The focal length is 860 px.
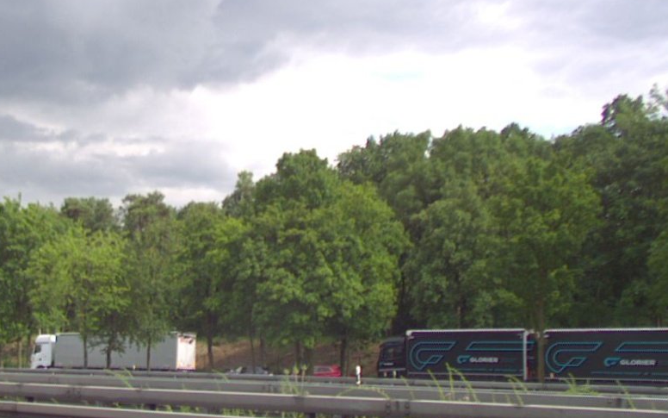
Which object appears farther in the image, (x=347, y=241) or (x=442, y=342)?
(x=442, y=342)

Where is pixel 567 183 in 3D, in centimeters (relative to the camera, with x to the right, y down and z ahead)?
(999, -95, 4160)

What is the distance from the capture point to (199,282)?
45461 millimetres

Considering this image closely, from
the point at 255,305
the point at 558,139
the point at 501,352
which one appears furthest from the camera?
the point at 558,139

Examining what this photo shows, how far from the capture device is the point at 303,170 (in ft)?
148

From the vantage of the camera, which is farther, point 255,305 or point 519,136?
point 519,136

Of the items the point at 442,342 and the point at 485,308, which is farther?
the point at 485,308

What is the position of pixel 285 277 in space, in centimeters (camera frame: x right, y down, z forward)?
(-223, 305, 3993)

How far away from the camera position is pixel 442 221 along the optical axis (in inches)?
2566

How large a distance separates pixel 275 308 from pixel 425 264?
25803 millimetres

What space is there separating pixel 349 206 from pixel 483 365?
15591 millimetres

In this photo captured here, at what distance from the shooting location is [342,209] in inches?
1719

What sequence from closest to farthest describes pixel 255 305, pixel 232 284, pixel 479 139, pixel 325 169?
pixel 255 305
pixel 325 169
pixel 232 284
pixel 479 139

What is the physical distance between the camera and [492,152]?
7402 centimetres

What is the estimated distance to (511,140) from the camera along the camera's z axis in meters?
76.3

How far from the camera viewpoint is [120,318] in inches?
2155

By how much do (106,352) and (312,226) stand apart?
23.4 metres

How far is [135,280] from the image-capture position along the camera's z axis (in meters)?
54.7

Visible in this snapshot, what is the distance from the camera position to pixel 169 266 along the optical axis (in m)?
46.7

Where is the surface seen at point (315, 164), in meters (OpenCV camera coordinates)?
(-1.05, -2.20, 45.56)

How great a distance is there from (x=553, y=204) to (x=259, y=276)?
13.0 metres

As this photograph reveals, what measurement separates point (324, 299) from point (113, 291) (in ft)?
54.1

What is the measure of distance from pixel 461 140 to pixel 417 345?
21144 millimetres
